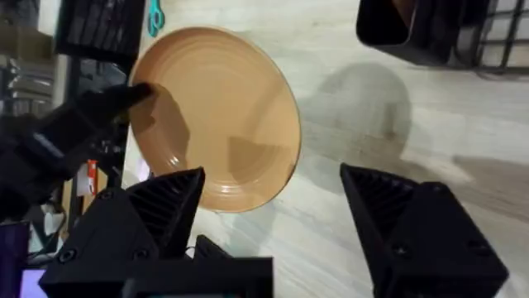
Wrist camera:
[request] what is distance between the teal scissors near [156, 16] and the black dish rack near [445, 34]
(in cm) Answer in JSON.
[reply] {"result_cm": 73.7}
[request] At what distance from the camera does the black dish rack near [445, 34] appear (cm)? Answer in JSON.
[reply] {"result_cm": 27.7}
